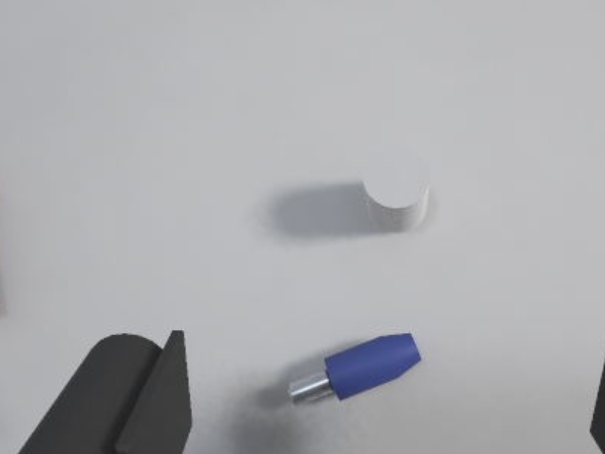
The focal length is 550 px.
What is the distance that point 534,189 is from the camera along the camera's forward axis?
14.8cm

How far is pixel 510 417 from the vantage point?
13.2 centimetres

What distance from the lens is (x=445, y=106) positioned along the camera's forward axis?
0.522 feet

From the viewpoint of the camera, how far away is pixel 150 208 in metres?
0.165

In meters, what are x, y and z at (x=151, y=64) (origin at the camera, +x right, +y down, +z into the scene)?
(-0.050, -0.054, 0.181)

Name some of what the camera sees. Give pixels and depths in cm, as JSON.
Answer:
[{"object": "plug", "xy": [359, 368], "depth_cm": 13.1}]

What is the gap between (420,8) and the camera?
170mm

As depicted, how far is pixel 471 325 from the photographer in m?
0.140

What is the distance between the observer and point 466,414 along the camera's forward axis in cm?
13.4

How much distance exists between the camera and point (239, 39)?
178 millimetres

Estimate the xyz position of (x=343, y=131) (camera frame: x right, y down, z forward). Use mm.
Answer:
(12, -28, 162)
